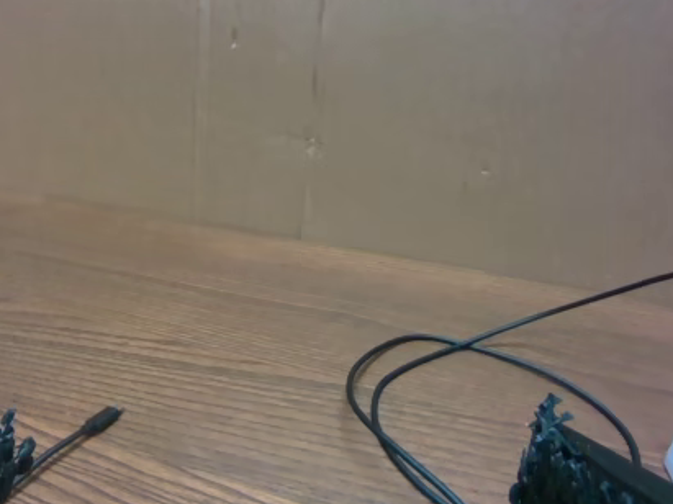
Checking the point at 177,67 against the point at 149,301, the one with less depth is the point at 149,301.
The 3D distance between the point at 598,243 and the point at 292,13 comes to 16.2 in.
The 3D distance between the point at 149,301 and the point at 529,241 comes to 16.2 in.
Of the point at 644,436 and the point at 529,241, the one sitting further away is the point at 529,241.
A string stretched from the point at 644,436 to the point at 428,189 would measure 12.4 in.
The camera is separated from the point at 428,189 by 24.3 in.
